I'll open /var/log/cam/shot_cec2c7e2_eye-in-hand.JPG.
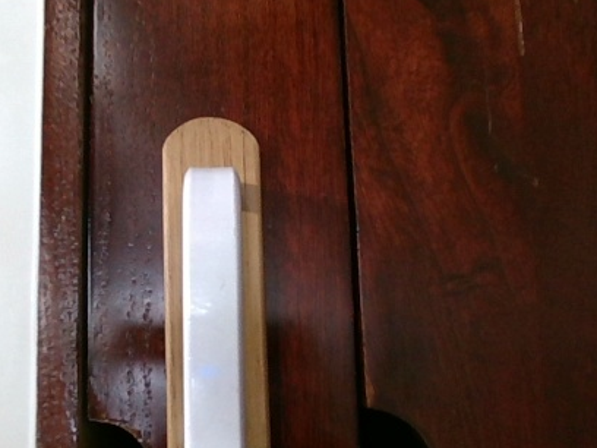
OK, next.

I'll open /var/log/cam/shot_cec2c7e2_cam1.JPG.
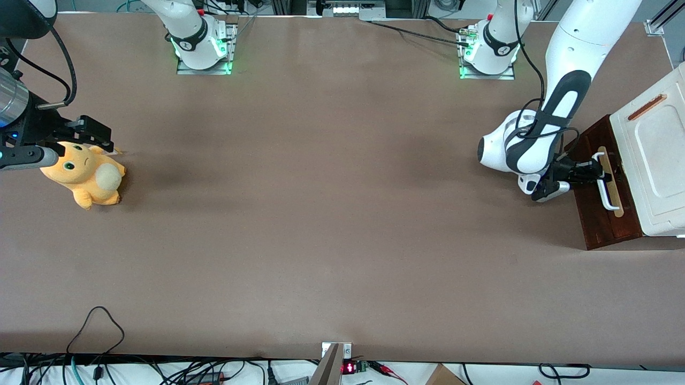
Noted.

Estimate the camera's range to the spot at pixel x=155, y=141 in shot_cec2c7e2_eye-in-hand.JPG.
17.6 cm
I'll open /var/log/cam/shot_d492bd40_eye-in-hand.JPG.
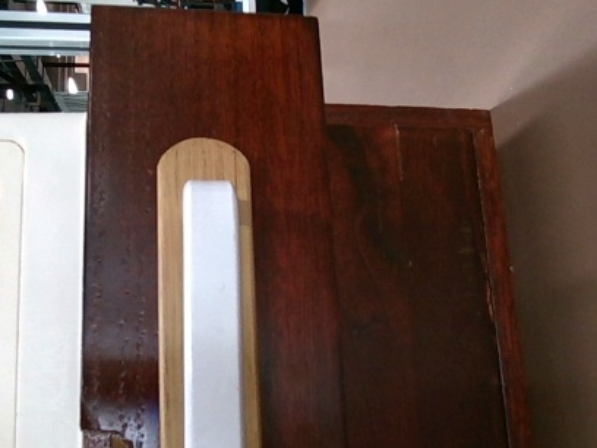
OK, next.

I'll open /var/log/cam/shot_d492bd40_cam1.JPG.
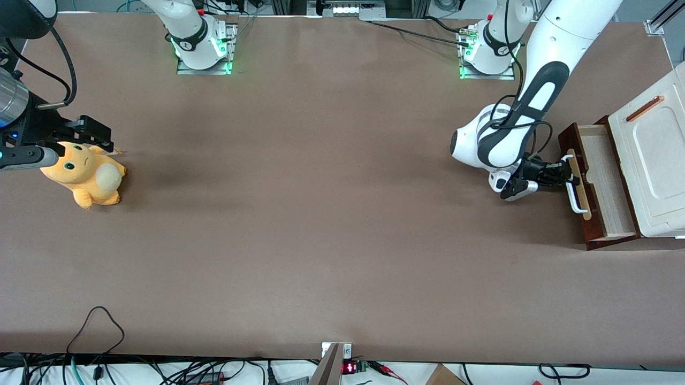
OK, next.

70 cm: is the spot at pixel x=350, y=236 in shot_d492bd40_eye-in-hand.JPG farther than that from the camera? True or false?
false
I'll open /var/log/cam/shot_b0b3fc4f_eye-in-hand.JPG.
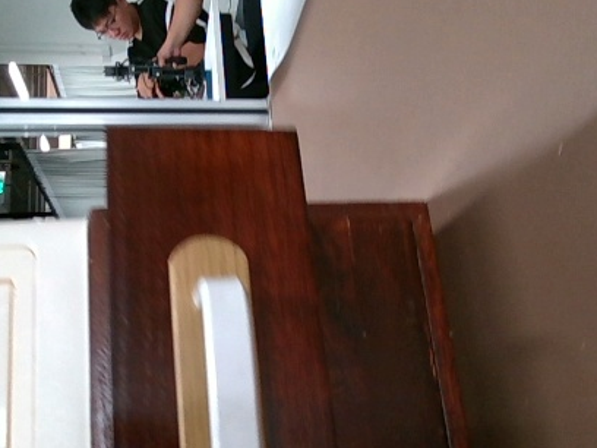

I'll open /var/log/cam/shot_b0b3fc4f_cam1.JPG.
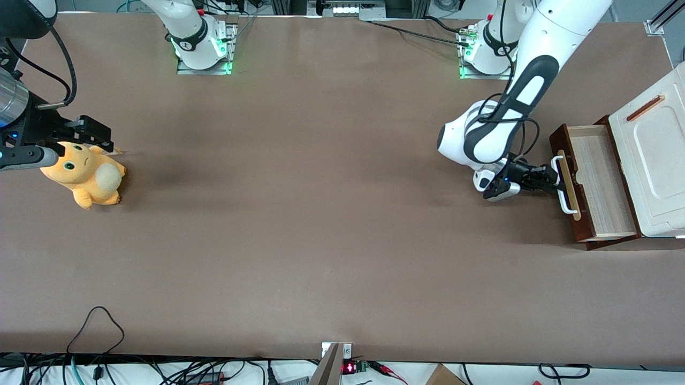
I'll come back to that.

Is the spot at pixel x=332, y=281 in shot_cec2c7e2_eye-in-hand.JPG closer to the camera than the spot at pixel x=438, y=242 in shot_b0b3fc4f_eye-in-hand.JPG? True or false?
true
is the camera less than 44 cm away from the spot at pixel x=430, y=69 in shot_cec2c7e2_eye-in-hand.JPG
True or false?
true
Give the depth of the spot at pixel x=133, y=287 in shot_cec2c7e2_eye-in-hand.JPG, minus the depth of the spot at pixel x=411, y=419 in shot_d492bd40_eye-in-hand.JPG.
-9.5 cm
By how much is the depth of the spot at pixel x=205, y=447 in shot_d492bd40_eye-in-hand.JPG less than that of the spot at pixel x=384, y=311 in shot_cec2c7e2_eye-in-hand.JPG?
4.1 cm
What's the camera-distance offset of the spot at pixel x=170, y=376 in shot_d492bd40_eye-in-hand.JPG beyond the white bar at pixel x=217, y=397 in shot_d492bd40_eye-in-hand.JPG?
2.2 cm
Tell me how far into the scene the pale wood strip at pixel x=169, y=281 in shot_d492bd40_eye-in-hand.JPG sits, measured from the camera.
16.7 cm
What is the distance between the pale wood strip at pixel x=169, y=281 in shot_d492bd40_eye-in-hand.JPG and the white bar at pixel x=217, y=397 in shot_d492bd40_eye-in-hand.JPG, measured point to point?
4.4 cm
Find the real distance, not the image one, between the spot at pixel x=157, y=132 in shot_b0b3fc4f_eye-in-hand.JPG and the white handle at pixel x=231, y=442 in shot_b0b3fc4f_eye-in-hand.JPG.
13.7 cm
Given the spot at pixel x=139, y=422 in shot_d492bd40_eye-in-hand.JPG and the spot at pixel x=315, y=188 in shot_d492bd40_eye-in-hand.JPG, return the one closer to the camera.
the spot at pixel x=139, y=422 in shot_d492bd40_eye-in-hand.JPG
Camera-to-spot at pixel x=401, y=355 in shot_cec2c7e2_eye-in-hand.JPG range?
17.0 cm
